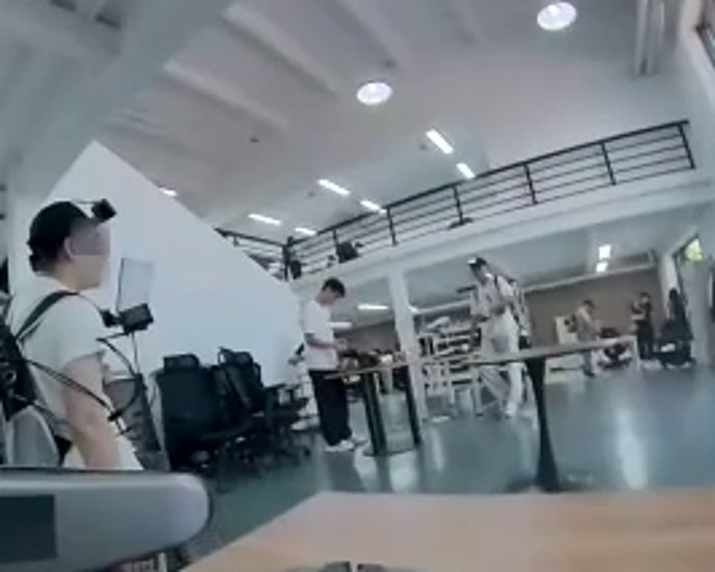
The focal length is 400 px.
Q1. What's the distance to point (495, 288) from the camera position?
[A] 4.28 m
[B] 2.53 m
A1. A

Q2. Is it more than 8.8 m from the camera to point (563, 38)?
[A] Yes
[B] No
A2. B

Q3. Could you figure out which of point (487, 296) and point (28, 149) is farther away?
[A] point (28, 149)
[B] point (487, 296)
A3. B

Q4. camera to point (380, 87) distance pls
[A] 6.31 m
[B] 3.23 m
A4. A

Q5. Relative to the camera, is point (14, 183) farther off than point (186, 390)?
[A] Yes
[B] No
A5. B

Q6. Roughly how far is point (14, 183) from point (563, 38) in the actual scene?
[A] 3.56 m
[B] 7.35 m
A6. B

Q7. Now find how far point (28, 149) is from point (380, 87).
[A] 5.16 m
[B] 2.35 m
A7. A

